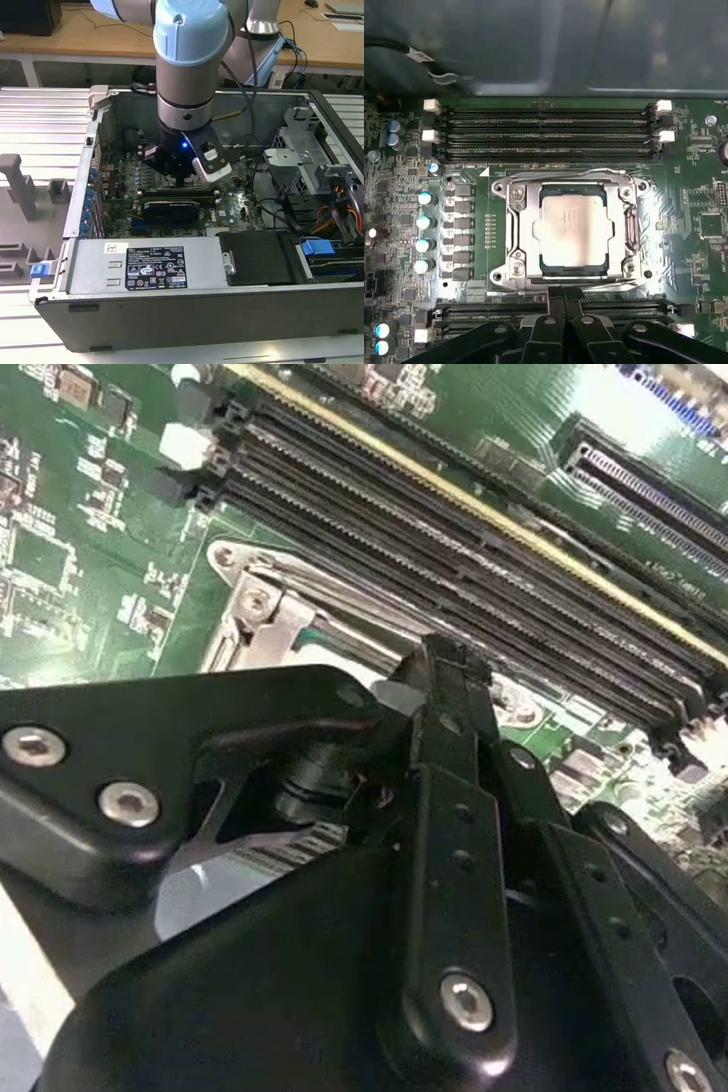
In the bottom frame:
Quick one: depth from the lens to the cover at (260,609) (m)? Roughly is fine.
0.17 m
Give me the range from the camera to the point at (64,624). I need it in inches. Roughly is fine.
8 in
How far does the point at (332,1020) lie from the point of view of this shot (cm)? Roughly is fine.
6 cm
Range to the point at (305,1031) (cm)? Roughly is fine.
6 cm
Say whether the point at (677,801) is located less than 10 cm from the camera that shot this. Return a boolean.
false
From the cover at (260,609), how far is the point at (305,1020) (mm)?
128 mm
